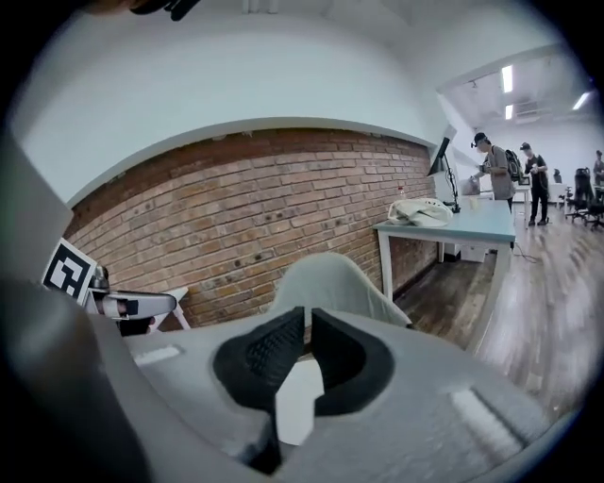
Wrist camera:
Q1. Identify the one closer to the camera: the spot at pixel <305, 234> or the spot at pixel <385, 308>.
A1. Depth-wise, of the spot at pixel <305, 234> and the spot at pixel <385, 308>, the nearer is the spot at pixel <385, 308>.

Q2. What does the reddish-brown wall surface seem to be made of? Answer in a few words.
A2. Bricks and mortar

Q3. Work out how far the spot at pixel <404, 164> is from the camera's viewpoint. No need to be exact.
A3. In camera coordinates, the spot at pixel <404, 164> has a depth of 1070 millimeters.

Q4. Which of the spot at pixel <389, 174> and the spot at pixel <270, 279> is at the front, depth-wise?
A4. Of the spot at pixel <389, 174> and the spot at pixel <270, 279>, the lower depth value goes to the spot at pixel <270, 279>.

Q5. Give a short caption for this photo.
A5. Gripper view of a bright workspace

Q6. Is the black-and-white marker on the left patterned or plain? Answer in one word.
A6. Patterned

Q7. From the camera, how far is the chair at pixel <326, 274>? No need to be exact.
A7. The z-distance from the camera to the chair at pixel <326, 274> is 507 millimeters.

